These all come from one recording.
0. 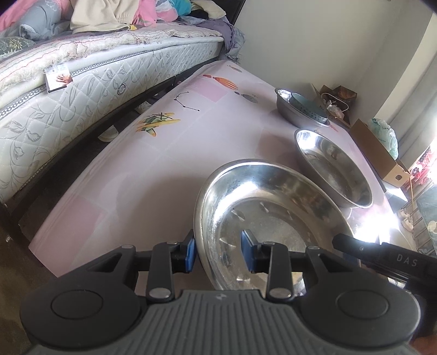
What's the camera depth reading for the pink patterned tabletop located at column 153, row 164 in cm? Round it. Approximately 22 centimetres.
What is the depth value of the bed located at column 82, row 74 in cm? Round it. Approximately 35 centimetres.
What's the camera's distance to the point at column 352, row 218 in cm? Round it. Approximately 30 centimetres.
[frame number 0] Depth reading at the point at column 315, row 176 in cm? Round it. Approximately 28 centimetres.
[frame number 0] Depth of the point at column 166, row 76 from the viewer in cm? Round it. Approximately 86 centimetres.
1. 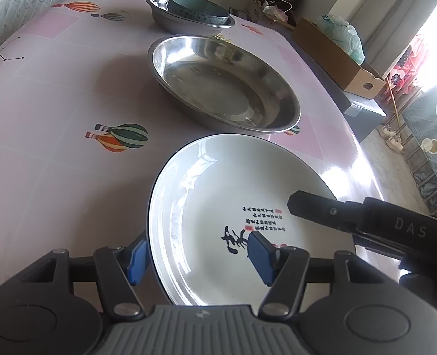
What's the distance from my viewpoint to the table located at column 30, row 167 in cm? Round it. Approximately 16 centimetres.
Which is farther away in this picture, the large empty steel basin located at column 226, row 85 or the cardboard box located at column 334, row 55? The cardboard box.
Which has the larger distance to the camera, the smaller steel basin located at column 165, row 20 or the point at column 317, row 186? The smaller steel basin located at column 165, row 20.
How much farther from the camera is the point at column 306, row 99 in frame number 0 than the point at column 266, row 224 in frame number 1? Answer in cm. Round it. 29 centimetres.
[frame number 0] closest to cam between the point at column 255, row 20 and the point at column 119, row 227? The point at column 119, row 227.
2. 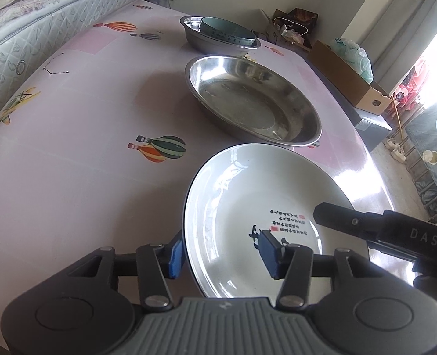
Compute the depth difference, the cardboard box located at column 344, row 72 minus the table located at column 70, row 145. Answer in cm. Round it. Approximately 61 centimetres.
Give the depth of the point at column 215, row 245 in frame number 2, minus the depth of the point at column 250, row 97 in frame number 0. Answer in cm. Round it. -32 centimetres.
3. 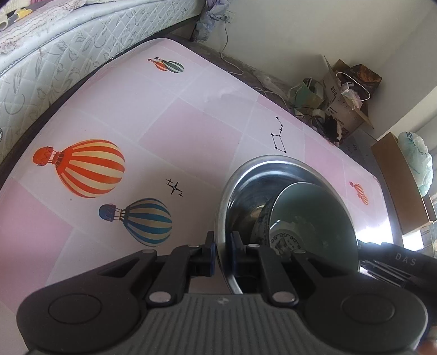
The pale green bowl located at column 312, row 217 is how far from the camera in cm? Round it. Approximately 20 centimetres.
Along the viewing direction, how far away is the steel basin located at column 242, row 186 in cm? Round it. Approximately 18 centimetres.
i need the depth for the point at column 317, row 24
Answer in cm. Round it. Approximately 107 centimetres.
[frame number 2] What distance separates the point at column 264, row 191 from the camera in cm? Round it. Approximately 20 centimetres.
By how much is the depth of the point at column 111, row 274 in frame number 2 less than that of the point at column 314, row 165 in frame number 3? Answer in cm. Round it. 23 centimetres.
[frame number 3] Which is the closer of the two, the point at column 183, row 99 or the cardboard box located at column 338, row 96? The point at column 183, row 99.
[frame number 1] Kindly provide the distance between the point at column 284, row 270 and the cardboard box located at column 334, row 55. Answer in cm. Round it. Approximately 99 centimetres.
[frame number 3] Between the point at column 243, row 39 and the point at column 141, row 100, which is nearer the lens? The point at column 141, row 100.
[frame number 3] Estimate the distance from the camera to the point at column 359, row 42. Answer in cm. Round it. Approximately 103 centimetres.
